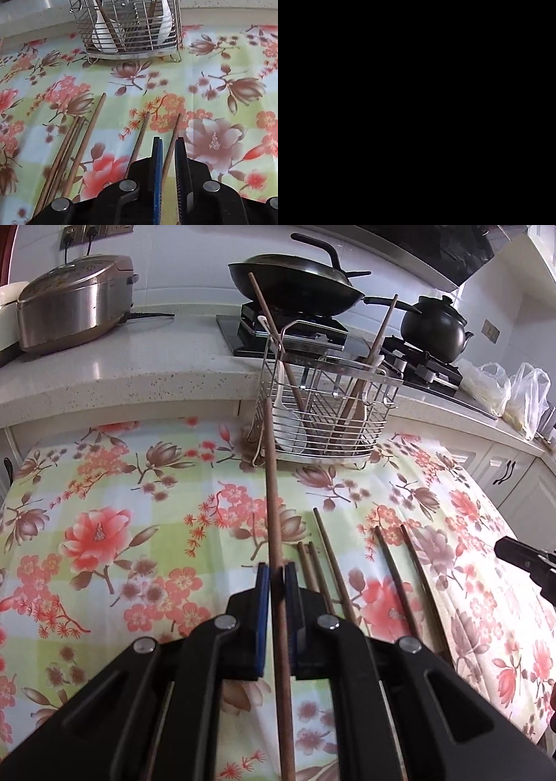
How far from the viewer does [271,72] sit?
0.905 feet

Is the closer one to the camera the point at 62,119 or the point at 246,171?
the point at 246,171

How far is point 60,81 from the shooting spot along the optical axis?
36.3cm

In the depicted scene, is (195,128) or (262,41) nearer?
(195,128)

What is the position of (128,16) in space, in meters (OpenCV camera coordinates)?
(-0.019, -0.145, 0.303)

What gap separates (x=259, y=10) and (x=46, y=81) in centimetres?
41.3

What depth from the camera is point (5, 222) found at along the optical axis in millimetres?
211

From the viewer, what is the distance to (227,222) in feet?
0.186

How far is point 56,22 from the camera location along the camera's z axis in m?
0.388

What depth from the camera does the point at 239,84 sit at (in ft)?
0.906

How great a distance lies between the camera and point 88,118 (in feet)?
0.967

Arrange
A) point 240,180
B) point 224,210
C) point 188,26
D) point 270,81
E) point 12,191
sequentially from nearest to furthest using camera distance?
point 224,210
point 240,180
point 12,191
point 270,81
point 188,26

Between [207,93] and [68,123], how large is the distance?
20.0cm

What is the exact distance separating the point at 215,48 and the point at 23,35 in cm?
44.1

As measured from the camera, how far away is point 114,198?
73 mm

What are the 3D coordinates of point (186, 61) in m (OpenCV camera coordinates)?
(0.074, -0.080, 0.326)

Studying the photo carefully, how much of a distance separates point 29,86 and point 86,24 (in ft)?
0.553

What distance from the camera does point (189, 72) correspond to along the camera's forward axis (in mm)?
309

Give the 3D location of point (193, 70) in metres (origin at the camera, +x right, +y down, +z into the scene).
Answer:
(0.082, -0.063, 0.311)

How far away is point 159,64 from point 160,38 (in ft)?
0.147

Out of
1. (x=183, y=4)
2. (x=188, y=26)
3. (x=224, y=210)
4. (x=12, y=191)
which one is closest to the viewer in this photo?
(x=224, y=210)

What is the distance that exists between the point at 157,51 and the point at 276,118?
0.194 m

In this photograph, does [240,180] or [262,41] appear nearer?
[240,180]
